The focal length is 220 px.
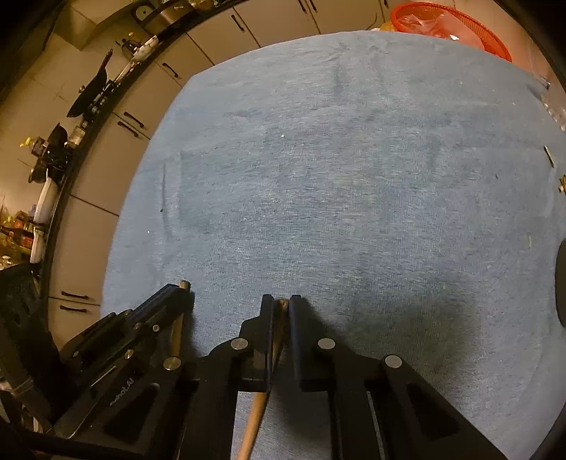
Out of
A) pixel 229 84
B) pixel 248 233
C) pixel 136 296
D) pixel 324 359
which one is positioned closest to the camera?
pixel 324 359

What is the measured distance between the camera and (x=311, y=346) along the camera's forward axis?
0.265ft

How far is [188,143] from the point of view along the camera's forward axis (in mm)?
213

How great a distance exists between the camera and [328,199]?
0.132 m

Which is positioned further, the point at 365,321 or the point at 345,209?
the point at 345,209

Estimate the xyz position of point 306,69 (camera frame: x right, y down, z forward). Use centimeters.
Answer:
(3.0, -19.1, 17.8)

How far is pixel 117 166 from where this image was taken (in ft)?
2.205

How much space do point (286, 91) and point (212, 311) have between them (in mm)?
210

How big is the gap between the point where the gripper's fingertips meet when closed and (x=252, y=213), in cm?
6.6

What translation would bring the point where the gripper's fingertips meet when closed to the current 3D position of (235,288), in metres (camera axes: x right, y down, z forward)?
(-0.030, -0.007, 0.013)

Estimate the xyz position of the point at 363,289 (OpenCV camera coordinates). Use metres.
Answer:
(0.047, 0.025, 0.111)

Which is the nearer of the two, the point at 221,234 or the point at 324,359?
the point at 324,359

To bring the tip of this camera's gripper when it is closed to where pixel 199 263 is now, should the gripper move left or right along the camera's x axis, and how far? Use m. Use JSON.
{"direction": "left", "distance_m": 0.063}

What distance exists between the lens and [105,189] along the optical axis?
0.643m

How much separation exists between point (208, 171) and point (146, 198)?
99 millimetres

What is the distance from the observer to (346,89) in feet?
0.494

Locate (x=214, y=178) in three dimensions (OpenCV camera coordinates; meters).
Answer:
(-0.056, -0.058, 0.178)

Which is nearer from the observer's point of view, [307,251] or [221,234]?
[307,251]

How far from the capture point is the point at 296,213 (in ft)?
0.454

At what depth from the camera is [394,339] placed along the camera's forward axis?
0.097 meters

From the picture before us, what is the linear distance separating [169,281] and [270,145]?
14.2 centimetres

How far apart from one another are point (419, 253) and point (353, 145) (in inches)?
3.37

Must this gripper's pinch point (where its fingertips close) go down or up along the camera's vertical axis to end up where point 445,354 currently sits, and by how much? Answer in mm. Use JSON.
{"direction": "down", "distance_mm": 24}

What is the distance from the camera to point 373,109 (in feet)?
0.446

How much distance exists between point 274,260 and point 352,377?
0.287ft

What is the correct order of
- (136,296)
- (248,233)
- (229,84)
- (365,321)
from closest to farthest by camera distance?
(365,321) → (248,233) → (136,296) → (229,84)

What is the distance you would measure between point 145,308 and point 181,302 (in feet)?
0.093
